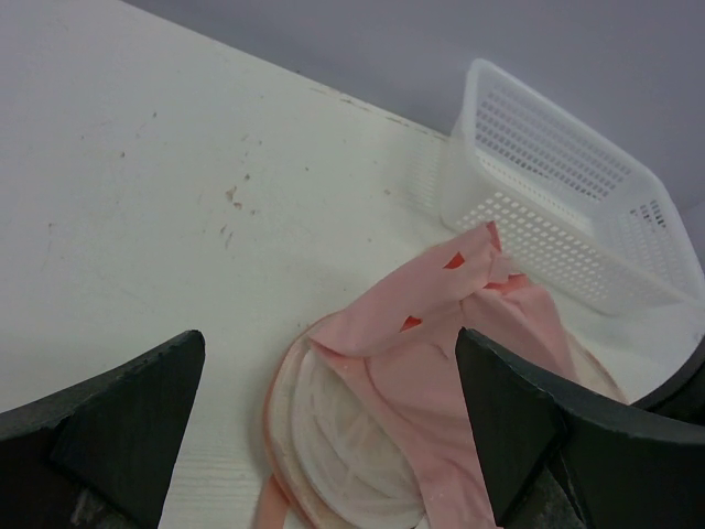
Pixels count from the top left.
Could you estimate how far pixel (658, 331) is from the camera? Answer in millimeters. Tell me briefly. The camera is separated from pixel (658, 331) by 602 mm.
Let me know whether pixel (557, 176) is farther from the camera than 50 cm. yes
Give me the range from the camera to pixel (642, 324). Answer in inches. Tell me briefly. Pixel (642, 324) is at a depth of 23.3 in.
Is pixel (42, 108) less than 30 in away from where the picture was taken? yes
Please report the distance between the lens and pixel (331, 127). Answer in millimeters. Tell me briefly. Measured from the camera, pixel (331, 127) is 513 mm away.
